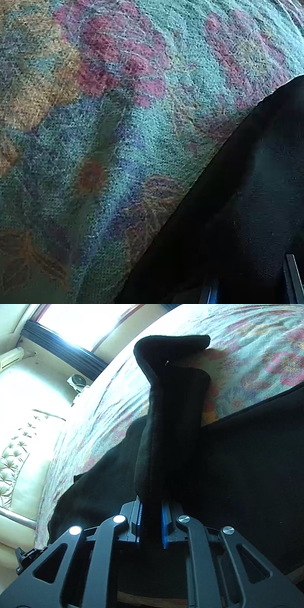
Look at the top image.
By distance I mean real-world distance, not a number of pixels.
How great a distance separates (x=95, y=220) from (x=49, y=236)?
0.060 ft

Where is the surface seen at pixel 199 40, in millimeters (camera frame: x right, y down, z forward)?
(24, -65, 175)

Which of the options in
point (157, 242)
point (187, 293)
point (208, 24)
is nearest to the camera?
point (187, 293)

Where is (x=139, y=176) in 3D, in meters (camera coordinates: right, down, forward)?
(-0.005, 0.010, 0.128)

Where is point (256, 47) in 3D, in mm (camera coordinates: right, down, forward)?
(67, -72, 199)

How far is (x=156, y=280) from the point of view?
0.112 metres

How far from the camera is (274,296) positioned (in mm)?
99

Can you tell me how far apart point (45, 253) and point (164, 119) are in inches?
3.00

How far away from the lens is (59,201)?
111mm

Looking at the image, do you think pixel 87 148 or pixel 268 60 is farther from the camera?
pixel 268 60

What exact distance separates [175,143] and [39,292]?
8.5cm

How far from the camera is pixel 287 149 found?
153 millimetres

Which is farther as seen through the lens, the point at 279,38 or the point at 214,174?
the point at 279,38

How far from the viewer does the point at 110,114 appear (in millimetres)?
129

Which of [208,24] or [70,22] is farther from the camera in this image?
[208,24]

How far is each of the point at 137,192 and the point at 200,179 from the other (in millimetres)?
29

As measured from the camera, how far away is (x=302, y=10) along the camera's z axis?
0.874ft

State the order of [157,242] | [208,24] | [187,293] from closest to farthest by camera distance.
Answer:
[187,293]
[157,242]
[208,24]

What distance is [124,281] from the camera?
0.113 m

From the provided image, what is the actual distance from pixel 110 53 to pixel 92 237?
0.260ft

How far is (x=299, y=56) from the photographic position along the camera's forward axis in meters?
0.227

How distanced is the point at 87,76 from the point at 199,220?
7.6 centimetres

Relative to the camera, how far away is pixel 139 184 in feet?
0.415
